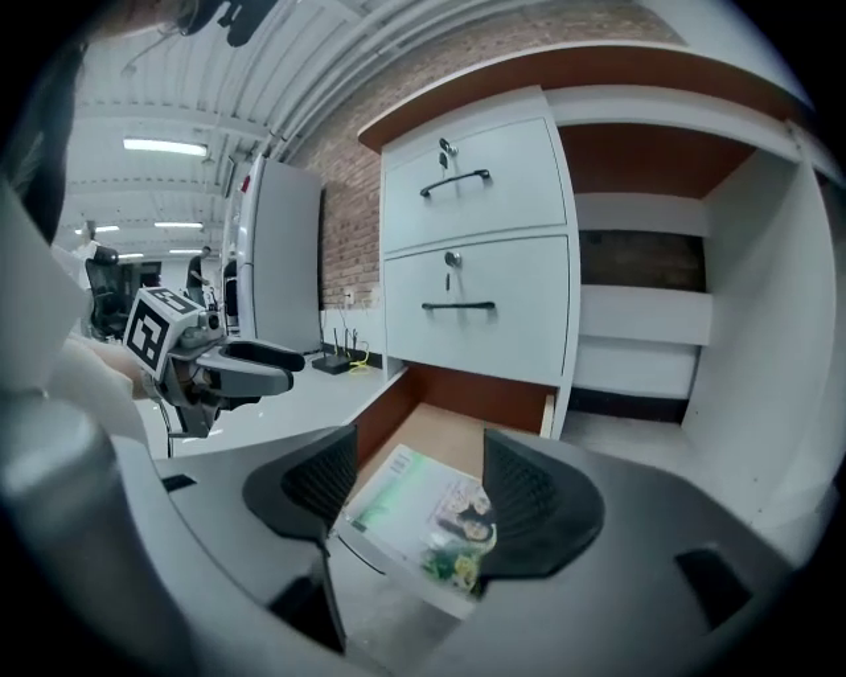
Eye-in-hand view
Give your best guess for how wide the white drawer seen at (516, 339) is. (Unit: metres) 0.182 metres
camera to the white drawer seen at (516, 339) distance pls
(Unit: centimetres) 24.6 centimetres
